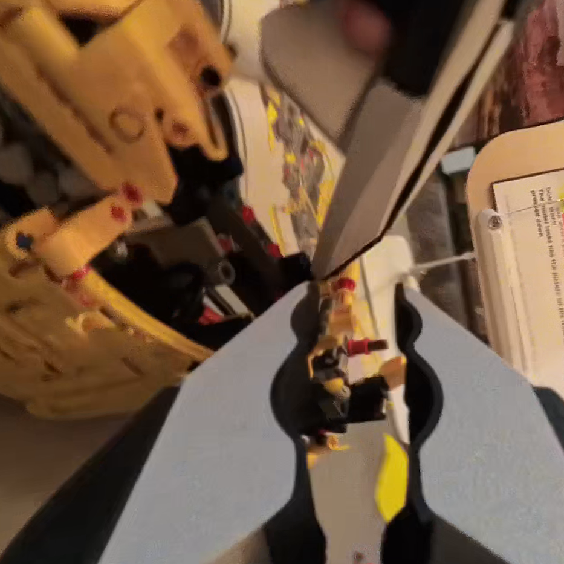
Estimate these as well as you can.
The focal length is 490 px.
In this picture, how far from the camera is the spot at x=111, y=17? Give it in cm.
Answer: 10.3cm
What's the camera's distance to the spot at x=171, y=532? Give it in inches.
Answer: 2.7in
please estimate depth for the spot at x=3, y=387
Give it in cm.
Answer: 15.6cm
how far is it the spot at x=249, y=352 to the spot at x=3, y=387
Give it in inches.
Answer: 3.5in
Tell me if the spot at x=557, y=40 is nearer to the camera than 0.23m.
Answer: No
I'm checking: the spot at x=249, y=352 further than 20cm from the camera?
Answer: No
